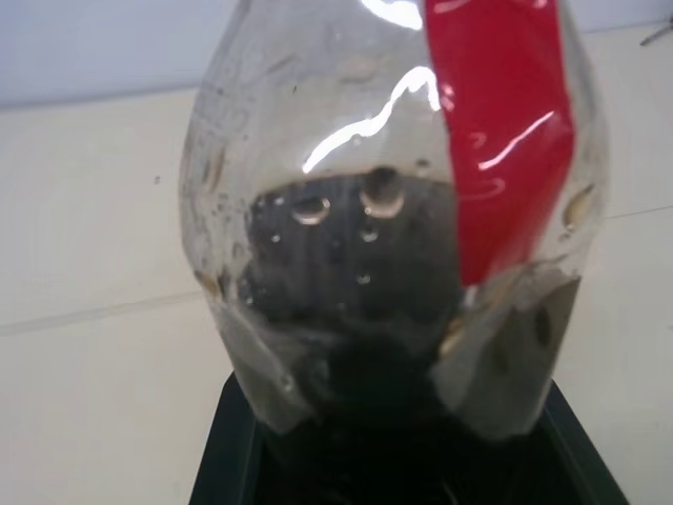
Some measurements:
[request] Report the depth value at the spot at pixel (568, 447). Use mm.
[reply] Somewhere near 63 millimetres.
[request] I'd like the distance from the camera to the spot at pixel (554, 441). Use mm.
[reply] 65 millimetres, roughly.
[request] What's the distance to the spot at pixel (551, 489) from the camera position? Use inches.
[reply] That's 2.4 inches.
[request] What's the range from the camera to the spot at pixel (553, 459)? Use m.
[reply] Close to 0.062 metres.
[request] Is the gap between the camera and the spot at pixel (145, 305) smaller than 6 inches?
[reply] No.
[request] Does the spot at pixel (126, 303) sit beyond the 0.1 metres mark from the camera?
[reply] Yes.
